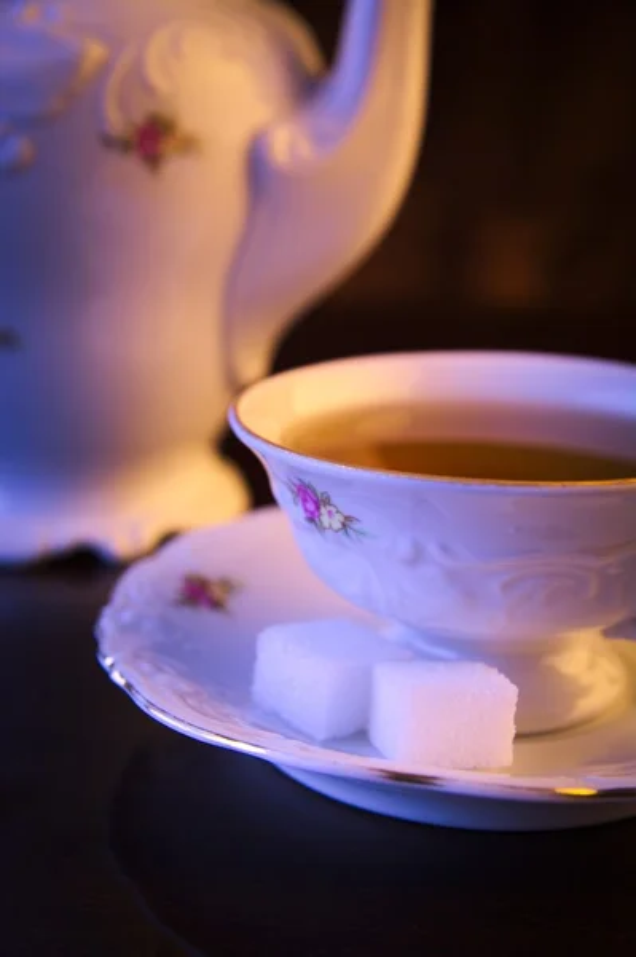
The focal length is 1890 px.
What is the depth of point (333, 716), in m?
0.241
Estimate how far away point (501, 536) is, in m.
0.233
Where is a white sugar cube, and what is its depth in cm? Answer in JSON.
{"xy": [321, 673], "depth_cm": 24.2}
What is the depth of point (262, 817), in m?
0.237
